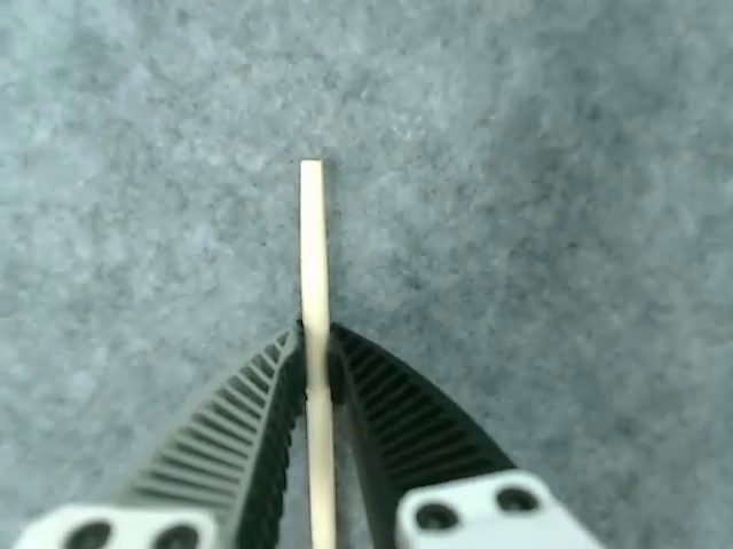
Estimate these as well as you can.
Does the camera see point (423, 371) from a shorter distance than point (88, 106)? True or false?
false
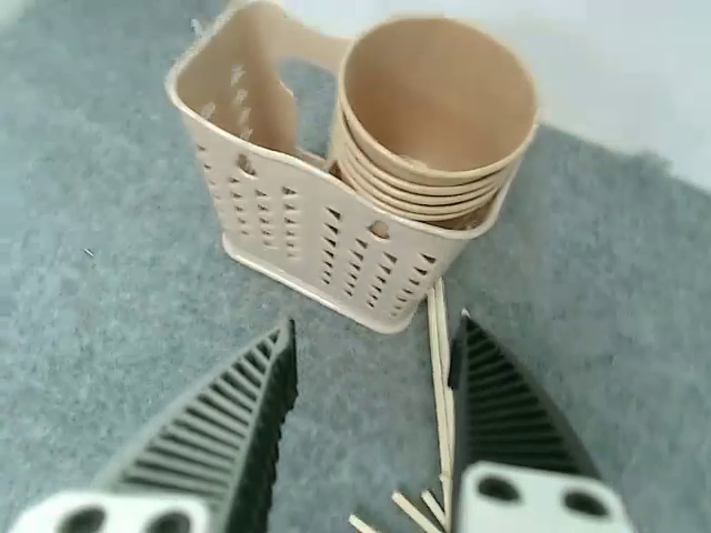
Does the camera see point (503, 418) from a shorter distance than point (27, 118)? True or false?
true
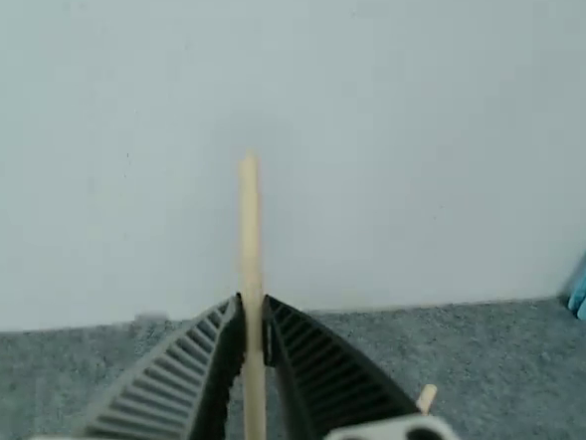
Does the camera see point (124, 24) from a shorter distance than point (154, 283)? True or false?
true
